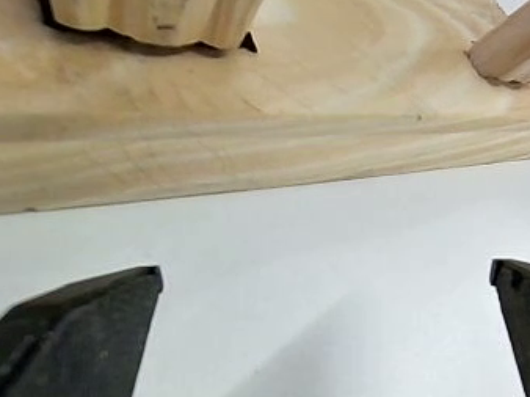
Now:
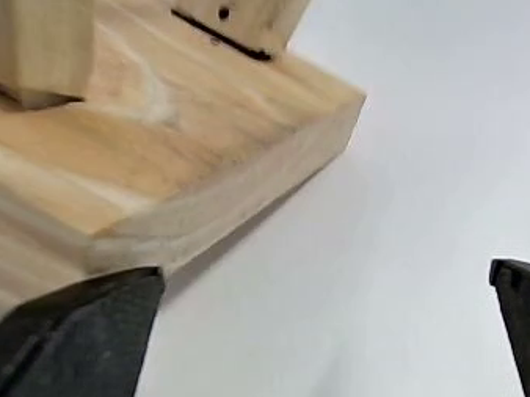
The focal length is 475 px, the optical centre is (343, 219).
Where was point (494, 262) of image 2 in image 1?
on the gripper
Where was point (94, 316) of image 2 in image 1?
on the gripper
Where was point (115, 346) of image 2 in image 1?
on the gripper
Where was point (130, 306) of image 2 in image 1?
on the gripper
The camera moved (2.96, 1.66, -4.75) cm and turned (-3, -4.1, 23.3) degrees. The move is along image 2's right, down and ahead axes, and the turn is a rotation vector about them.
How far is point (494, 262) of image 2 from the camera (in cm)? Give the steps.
In image 1: it moves with the camera, so can't triangulate
Depth ≈ 10.2 cm
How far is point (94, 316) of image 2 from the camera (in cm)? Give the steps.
In image 1: it moves with the camera, so can't triangulate
Depth ≈ 7.3 cm
